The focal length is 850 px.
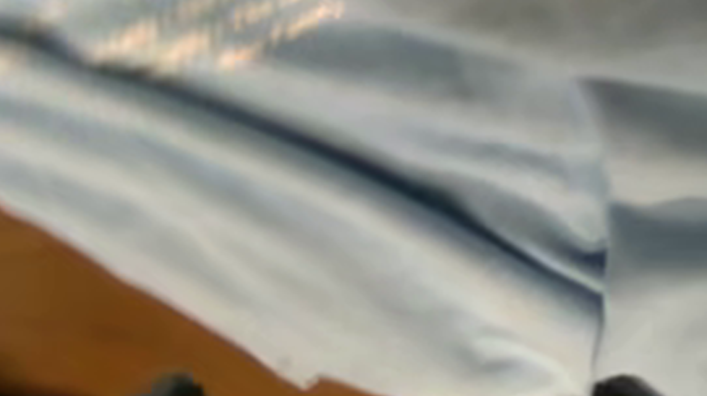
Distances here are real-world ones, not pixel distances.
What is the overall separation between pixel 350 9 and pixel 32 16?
4.26 inches

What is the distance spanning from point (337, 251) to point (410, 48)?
9.7 centimetres

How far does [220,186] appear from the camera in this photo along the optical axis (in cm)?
27.7

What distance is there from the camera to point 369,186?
25.3 cm

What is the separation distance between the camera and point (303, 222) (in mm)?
278

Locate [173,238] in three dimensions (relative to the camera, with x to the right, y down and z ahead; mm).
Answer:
(-65, 14, 316)

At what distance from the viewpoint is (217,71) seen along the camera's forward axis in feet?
0.794

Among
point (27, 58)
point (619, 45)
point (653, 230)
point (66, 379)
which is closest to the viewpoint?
point (619, 45)

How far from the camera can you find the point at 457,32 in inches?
7.59

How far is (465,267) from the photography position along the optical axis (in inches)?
10.47

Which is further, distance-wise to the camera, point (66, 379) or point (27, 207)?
point (66, 379)

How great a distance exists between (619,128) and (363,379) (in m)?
0.170

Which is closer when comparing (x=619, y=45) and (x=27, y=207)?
(x=619, y=45)

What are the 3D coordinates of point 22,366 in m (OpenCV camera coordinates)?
(-0.193, 0.097, 0.518)

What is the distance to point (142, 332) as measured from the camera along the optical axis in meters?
0.418

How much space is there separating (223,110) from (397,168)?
56mm

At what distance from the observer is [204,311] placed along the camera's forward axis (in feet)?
1.119

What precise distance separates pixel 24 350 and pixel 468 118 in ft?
1.200

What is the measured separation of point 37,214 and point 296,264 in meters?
0.114

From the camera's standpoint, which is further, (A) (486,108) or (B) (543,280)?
(B) (543,280)

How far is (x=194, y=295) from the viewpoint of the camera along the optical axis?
336mm

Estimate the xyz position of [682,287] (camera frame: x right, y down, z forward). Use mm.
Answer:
(91, 25, 232)

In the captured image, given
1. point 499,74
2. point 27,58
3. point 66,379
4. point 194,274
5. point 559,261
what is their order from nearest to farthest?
point 499,74 < point 559,261 < point 27,58 < point 194,274 < point 66,379
